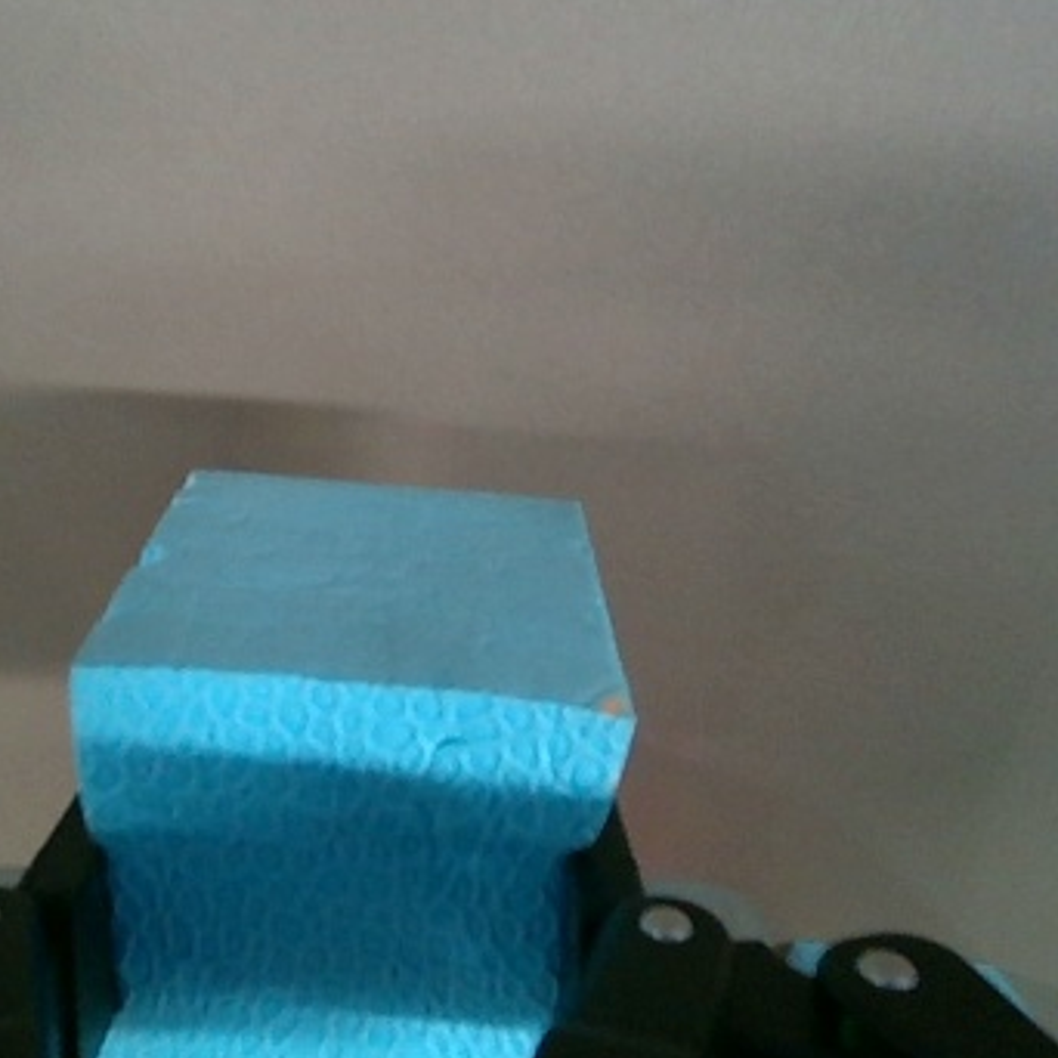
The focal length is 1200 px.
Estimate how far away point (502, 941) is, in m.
0.130
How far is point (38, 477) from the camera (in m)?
0.240
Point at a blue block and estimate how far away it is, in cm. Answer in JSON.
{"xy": [351, 697], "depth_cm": 12.2}
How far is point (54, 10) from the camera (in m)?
0.207
